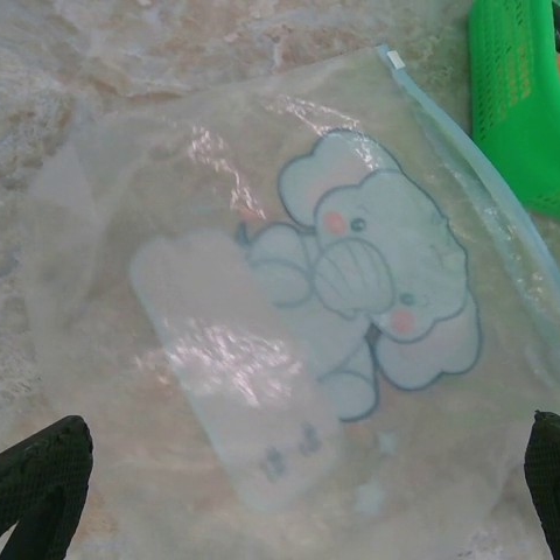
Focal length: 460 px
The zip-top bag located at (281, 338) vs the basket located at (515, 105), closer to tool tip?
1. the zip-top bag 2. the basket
1.
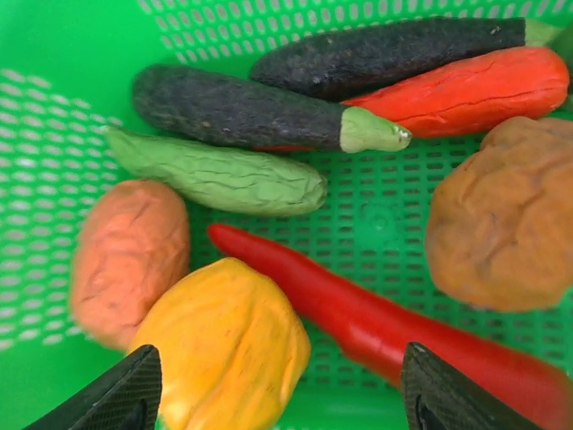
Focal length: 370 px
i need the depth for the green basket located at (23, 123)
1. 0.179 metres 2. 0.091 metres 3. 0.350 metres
1.
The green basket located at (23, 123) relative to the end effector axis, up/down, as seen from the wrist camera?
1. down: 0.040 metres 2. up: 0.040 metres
2.
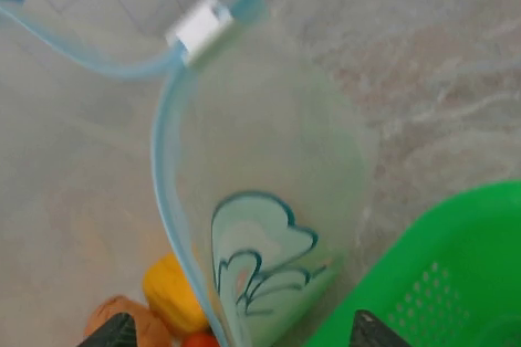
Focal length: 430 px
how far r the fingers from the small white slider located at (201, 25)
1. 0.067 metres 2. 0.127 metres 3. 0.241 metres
1.
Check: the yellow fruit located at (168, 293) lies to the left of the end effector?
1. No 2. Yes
2.
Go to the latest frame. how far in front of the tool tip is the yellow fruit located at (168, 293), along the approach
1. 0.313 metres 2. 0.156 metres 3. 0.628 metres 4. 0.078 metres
2.
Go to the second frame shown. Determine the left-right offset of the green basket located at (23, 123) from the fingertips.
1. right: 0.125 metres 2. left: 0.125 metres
2.
